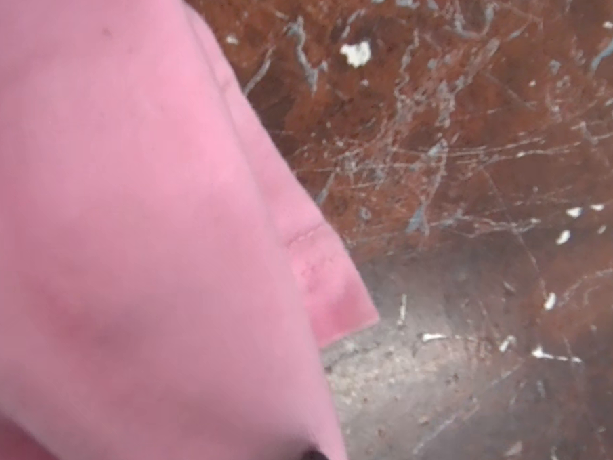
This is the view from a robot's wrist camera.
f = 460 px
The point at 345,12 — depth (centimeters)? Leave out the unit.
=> 10.0
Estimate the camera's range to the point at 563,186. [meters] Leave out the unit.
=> 0.122
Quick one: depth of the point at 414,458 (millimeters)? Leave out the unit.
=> 118
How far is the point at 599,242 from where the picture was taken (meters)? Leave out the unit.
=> 0.127
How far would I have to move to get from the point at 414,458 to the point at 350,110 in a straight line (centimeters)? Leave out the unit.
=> 7.9
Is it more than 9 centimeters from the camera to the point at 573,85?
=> yes
